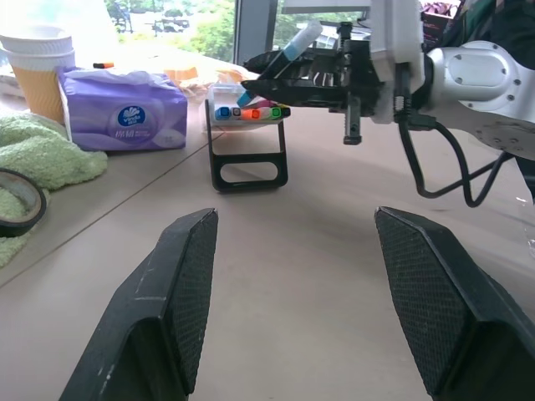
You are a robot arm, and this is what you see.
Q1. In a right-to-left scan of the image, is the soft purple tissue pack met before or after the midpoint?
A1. after

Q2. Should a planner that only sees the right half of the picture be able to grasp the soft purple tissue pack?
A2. no

